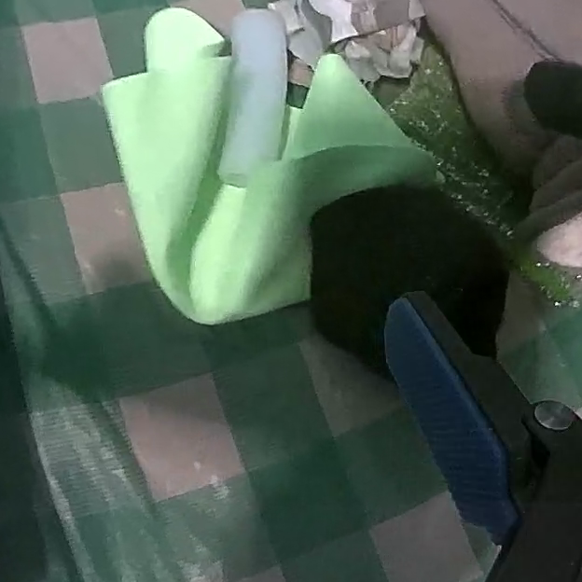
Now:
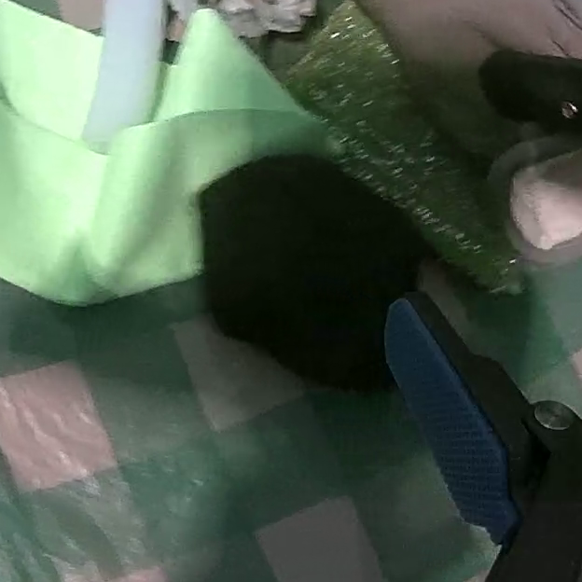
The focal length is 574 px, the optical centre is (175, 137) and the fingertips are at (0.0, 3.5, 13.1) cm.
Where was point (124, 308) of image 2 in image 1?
[256, 326]
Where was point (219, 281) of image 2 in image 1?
[324, 300]
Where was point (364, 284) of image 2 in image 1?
[455, 300]
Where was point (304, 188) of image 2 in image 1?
[403, 214]
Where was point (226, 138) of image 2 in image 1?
[349, 171]
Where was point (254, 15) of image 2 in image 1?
[371, 62]
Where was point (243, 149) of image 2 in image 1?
[362, 181]
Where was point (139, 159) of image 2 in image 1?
[273, 191]
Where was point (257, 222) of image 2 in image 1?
[360, 245]
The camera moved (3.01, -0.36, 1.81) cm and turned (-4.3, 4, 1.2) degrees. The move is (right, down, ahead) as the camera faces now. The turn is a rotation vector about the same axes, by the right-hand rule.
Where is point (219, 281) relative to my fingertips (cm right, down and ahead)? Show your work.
In image 1: (324, 300)
Lens distortion: too large to triangulate
Estimated depth: about 15.0 cm
Right of the camera = (x - centre x) * depth / focal length = (219 - 175) * 15.0 / 574 = 1.1 cm
Down from the camera = (y - centre y) * depth / focal length = (281 - 137) * 15.0 / 574 = 3.8 cm
From the fingertips = (right, down, depth) - fingertips = (1.1, 3.8, 15.0) - (0.0, 3.5, 13.1) = (1.1, 0.3, 1.9) cm
Between the fingers? no
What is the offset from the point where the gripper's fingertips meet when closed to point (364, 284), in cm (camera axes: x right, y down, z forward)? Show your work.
In image 1: (455, 300)
Lens distortion: too large to triangulate
Estimated depth: about 13.8 cm
Right of the camera: about 4.8 cm
Down from the camera: about 3.8 cm
From the fingertips = (right, down, depth) - fingertips = (4.8, 3.8, 13.8) - (0.0, 3.5, 13.1) = (4.8, 0.3, 0.7) cm
Between the fingers? maybe
